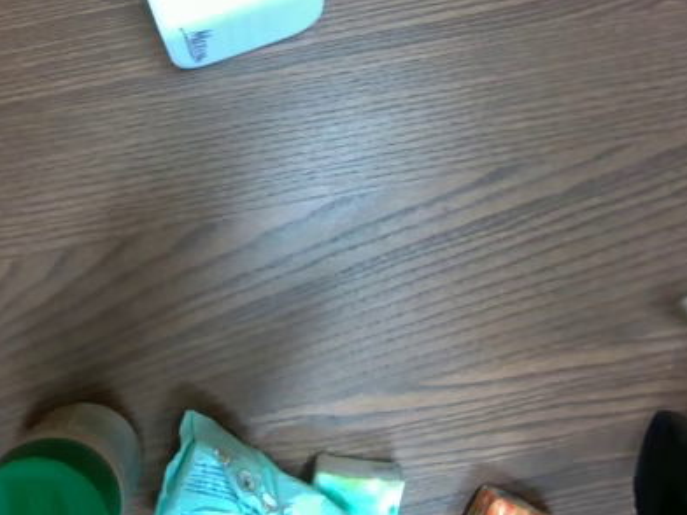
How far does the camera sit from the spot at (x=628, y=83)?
367 mm
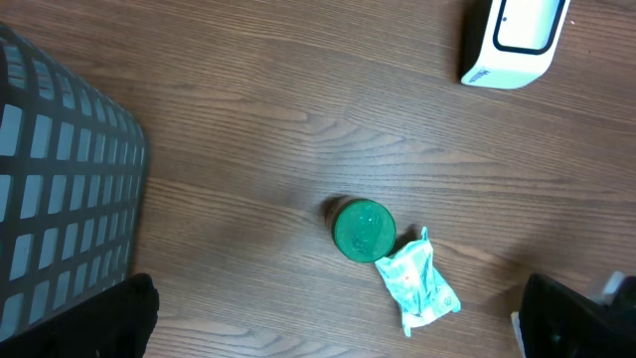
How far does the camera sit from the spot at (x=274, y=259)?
411 mm
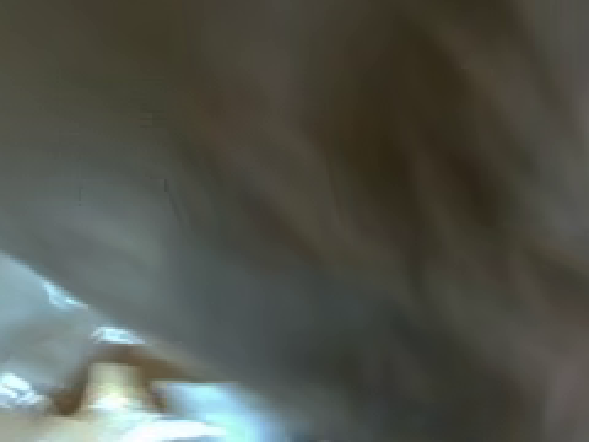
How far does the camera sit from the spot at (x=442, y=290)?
104 mm
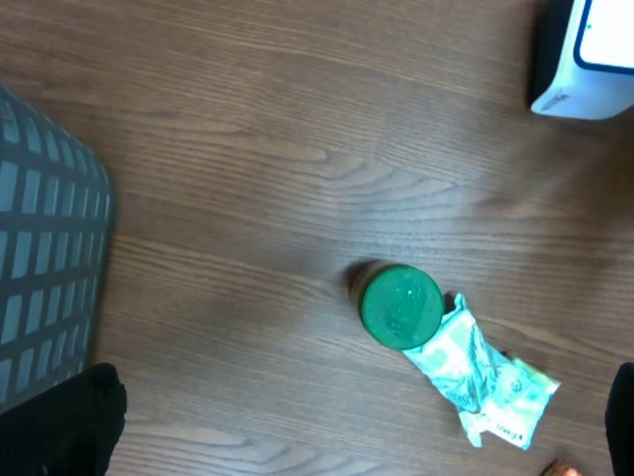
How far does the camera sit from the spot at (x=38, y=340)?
279 mm
